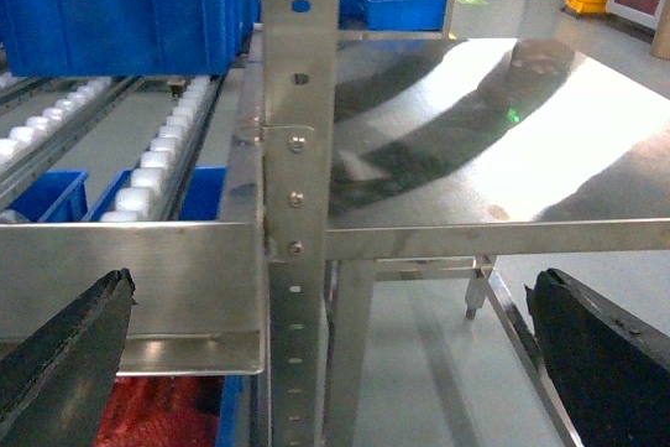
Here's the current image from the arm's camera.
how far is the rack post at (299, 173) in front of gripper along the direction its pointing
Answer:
approximately 23.1 centimetres
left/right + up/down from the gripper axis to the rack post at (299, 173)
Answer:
left: 0.1 centimetres, then down: 11.0 centimetres
